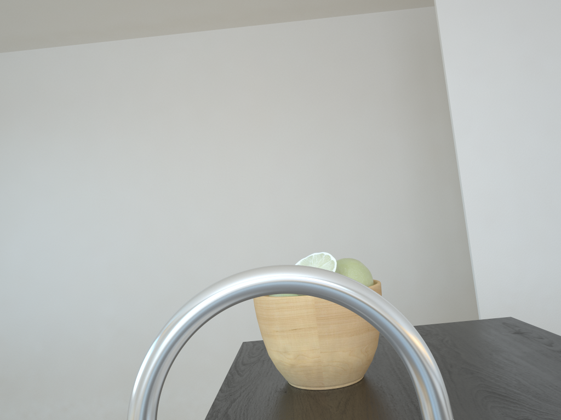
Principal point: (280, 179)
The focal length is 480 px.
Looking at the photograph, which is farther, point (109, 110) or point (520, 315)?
point (109, 110)

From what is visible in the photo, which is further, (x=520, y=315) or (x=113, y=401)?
(x=113, y=401)

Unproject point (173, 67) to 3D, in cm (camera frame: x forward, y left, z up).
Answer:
(349, 77, 81)

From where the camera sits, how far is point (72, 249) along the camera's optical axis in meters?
3.37

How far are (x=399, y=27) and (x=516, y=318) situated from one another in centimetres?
226

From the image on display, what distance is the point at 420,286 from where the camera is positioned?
3.27m

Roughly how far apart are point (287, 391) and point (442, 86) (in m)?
3.08

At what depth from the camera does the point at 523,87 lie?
79.6 inches

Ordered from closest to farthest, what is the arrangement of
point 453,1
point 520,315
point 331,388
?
point 331,388
point 520,315
point 453,1

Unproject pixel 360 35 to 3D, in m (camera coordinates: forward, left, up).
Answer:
(3.48, -0.57, 1.04)

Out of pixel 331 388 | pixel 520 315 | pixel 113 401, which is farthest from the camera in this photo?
pixel 113 401

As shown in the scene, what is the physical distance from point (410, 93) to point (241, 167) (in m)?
1.30

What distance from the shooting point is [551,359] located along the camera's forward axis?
0.75m

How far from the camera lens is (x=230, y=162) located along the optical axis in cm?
340

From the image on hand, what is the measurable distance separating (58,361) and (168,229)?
115cm

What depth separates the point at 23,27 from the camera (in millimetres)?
3188

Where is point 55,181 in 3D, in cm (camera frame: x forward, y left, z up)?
(343, 159, -2)

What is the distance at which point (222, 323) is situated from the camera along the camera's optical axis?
10.8 ft

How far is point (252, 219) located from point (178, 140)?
77 cm

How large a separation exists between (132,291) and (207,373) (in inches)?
29.8

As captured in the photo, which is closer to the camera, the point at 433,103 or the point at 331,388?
the point at 331,388

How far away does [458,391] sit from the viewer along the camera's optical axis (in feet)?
2.12

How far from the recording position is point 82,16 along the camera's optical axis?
123 inches
